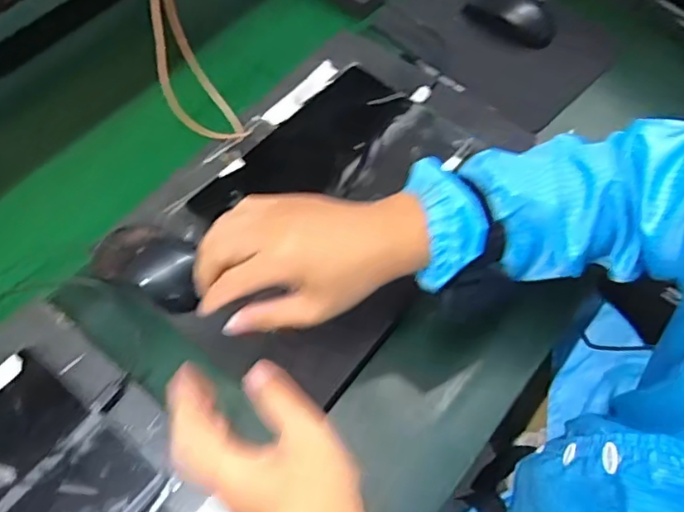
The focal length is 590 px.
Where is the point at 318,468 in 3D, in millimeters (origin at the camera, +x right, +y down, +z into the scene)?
(-14, 129, 356)

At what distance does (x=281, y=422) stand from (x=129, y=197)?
50.6 centimetres

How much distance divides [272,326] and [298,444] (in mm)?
90

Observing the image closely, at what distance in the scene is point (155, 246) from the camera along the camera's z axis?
0.513m

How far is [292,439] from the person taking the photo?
361 millimetres

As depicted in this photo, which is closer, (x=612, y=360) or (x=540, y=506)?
(x=540, y=506)

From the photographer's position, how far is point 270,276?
1.310 feet

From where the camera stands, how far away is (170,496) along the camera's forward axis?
43.8cm

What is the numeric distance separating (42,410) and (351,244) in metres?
0.458

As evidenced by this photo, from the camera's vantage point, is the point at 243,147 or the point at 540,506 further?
the point at 243,147

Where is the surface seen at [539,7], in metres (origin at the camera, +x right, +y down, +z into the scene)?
(0.235, -0.295, 0.695)

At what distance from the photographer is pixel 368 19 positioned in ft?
2.339

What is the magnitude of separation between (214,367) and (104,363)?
0.090m

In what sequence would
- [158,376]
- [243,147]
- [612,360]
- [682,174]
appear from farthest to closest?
[612,360] > [243,147] > [158,376] > [682,174]

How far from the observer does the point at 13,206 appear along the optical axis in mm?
686

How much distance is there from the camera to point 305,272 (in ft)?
1.311

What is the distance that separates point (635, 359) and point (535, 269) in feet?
0.948

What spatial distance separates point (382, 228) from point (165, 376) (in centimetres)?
24.0

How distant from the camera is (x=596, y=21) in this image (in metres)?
0.707

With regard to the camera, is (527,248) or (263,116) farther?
(263,116)

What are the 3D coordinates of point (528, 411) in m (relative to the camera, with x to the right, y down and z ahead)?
(0.218, 0.182, 0.684)

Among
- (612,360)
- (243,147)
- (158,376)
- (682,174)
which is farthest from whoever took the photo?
(612,360)

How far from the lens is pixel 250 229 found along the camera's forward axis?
412mm
